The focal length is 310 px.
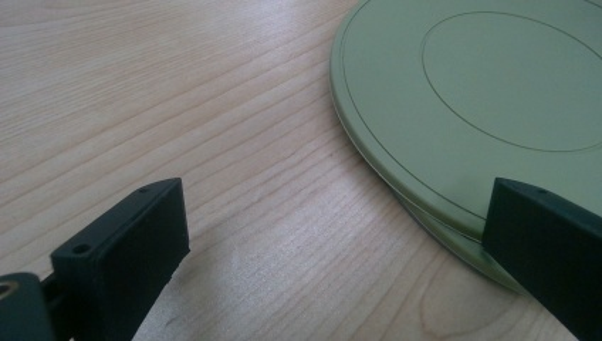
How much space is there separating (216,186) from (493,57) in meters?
0.133

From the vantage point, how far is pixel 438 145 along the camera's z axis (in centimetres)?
10.5

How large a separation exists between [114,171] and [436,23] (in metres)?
0.160

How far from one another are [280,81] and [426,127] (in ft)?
0.233

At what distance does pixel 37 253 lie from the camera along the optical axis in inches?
4.10

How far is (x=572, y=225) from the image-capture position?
64 millimetres

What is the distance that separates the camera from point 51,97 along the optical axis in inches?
5.43

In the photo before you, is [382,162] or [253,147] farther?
[253,147]

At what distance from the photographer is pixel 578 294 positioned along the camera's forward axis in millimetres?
63

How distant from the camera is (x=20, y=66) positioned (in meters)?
0.147

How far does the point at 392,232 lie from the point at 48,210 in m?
0.126

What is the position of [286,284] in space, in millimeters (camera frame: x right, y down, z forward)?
(-5, 38, 102)

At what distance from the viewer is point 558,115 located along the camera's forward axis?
117 millimetres

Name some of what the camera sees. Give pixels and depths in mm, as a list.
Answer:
- top plate (482, 91): 124 mm
- bottom plate (466, 246): 93 mm

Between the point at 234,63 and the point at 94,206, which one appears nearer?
the point at 94,206

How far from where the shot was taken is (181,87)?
0.143 m

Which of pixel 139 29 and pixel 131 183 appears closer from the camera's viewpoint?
pixel 131 183

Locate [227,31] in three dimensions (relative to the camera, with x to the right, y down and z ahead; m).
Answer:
(-0.039, -0.074, 0.163)
